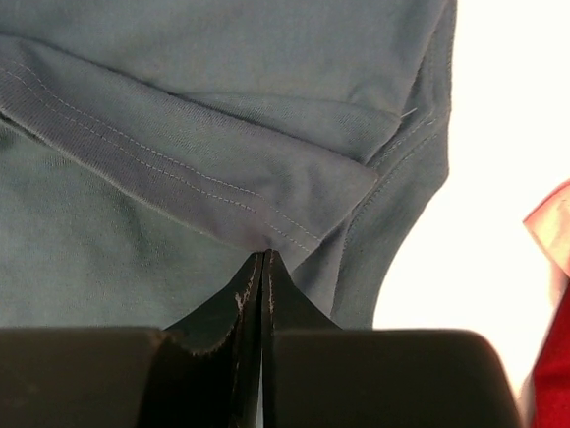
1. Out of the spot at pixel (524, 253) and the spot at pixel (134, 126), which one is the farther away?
spot at pixel (524, 253)
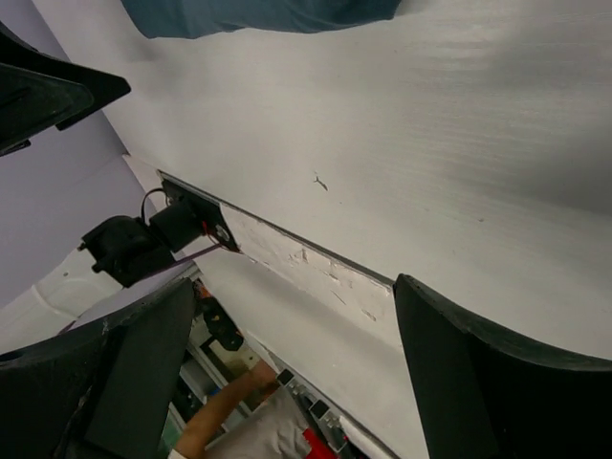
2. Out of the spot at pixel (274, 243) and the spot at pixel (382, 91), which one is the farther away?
spot at pixel (274, 243)
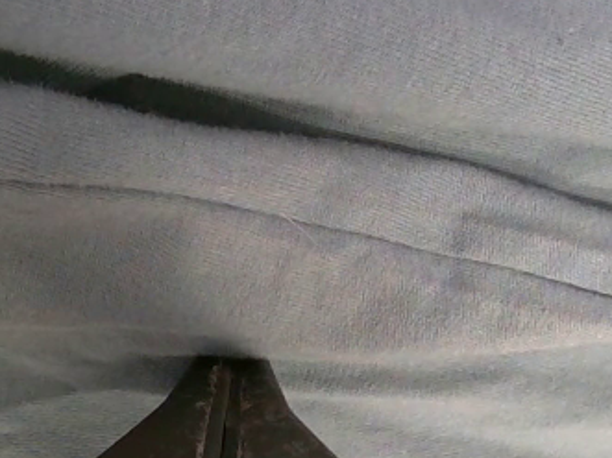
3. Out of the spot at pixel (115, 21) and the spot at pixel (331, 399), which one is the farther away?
spot at pixel (331, 399)
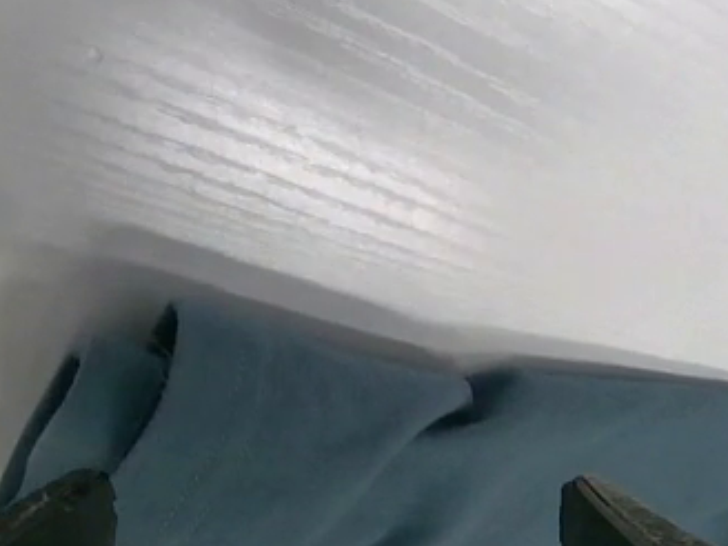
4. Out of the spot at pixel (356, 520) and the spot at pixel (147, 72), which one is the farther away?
spot at pixel (356, 520)
